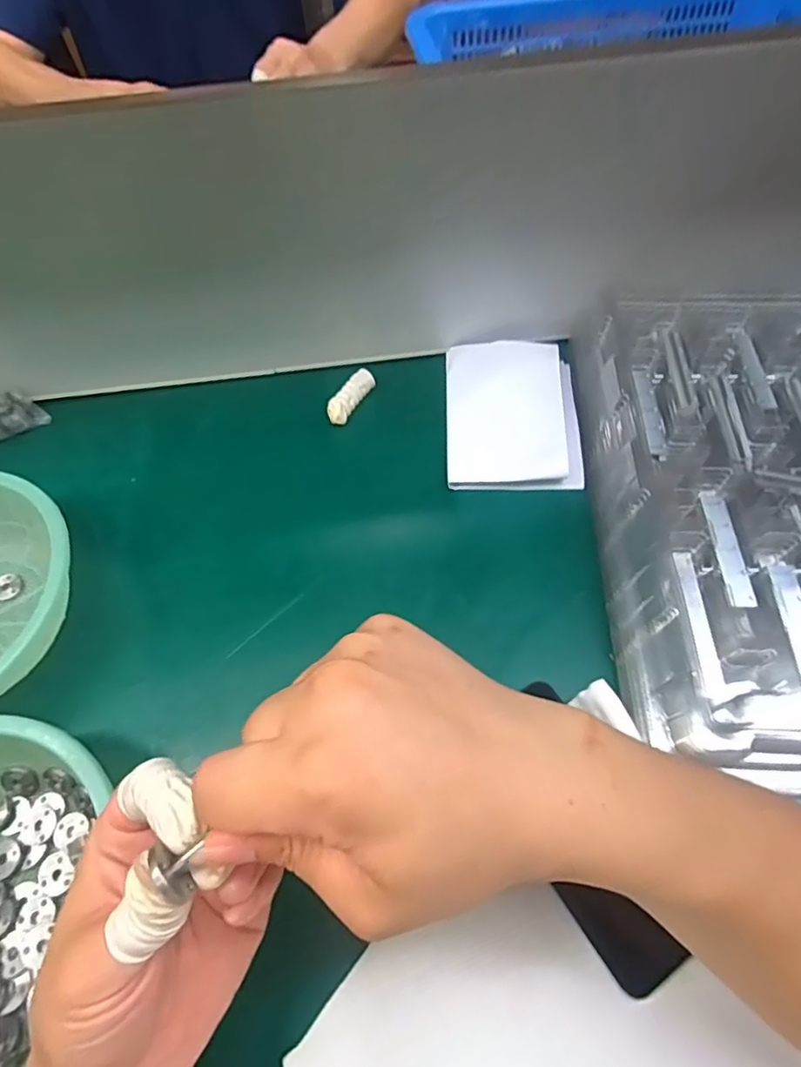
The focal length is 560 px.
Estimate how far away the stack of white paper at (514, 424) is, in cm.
48.1
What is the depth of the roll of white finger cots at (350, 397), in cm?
49.8
